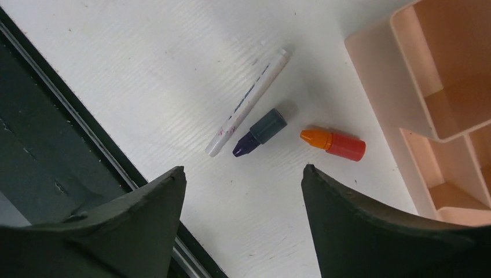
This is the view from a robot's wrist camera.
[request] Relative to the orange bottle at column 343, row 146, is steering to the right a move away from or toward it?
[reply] toward
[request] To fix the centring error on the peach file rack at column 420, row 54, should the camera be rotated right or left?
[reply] right
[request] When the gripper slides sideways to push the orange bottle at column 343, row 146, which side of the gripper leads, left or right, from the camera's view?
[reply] right
